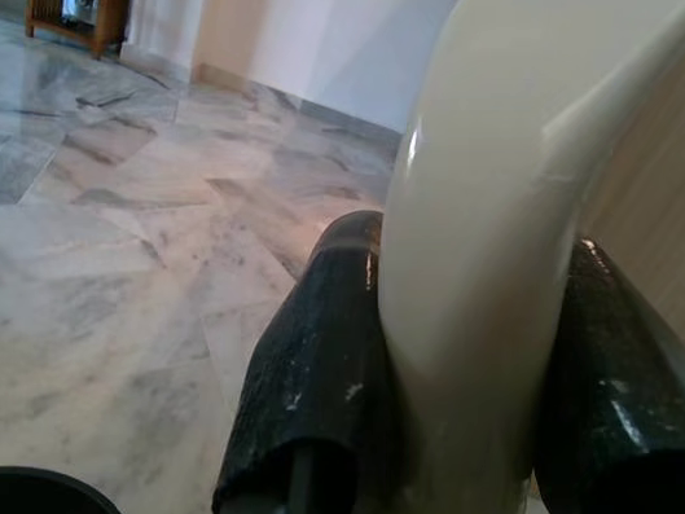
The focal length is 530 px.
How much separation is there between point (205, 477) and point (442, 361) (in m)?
0.92

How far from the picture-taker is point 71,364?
3.223ft

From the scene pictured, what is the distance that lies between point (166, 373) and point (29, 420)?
0.23 metres

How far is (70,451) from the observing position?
85.1 centimetres

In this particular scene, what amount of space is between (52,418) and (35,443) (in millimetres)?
46

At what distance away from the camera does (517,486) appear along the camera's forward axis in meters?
0.07

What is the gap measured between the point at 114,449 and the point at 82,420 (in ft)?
0.26

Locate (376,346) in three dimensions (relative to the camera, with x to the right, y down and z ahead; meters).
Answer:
(0.004, 0.010, 0.060)

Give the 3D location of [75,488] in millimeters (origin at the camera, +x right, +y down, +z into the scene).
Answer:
(-257, 223, 531)

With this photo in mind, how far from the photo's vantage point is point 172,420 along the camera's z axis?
0.95m

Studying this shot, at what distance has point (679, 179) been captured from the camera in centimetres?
73.2

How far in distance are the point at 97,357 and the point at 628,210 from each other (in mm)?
953

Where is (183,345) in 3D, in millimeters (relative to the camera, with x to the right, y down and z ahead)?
(-328, 180, 1111)

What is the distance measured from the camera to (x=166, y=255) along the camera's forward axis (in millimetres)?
1342

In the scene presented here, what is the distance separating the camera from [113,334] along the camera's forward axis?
1.07 meters

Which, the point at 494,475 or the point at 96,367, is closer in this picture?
the point at 494,475

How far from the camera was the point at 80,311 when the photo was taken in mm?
1099

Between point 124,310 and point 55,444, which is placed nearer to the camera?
point 55,444

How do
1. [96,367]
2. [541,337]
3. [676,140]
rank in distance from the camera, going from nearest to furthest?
[541,337] → [676,140] → [96,367]

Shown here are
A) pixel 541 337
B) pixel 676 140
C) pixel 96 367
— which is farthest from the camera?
pixel 96 367

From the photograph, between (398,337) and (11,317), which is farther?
(11,317)

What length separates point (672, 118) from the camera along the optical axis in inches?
27.63

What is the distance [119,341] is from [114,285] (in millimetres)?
175
